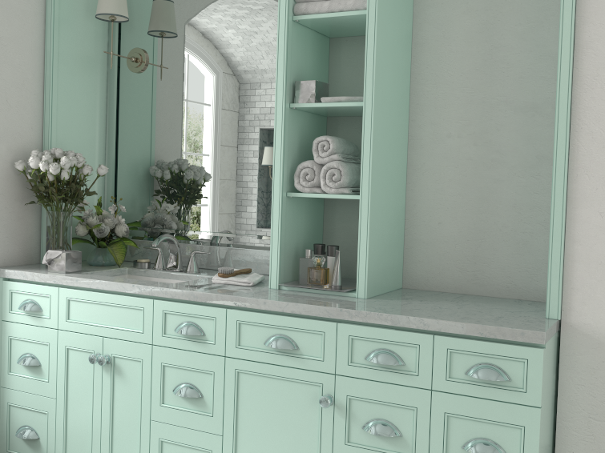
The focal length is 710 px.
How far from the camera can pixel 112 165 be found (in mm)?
4340

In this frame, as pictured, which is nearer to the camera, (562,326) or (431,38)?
(562,326)

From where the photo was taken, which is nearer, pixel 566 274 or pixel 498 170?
pixel 566 274

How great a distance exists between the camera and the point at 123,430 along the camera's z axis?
11.2 ft

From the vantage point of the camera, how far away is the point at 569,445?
2.73 m

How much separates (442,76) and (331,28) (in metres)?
0.59

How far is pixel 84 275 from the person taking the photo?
3.60 m

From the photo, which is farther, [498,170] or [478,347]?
[498,170]

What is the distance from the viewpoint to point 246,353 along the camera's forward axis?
3072mm

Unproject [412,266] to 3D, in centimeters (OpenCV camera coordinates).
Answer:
(54, 20, 346)

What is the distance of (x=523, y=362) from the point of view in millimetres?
2514

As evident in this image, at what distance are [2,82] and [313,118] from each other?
65.0 inches

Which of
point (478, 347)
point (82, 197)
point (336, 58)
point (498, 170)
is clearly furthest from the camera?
point (82, 197)

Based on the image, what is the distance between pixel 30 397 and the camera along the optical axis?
371 centimetres

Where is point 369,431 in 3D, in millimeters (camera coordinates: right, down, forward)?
(263, 800, 2768)

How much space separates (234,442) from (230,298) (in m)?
0.63

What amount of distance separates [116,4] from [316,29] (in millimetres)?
1241

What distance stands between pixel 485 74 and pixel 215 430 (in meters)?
2.03

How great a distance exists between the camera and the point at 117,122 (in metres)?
4.33

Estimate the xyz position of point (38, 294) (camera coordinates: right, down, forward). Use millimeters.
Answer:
(-1330, 341, 3663)

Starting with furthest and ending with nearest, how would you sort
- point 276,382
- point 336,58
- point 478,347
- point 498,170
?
point 336,58 → point 498,170 → point 276,382 → point 478,347

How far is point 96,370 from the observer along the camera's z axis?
11.4ft

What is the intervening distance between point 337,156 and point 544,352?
1.26m
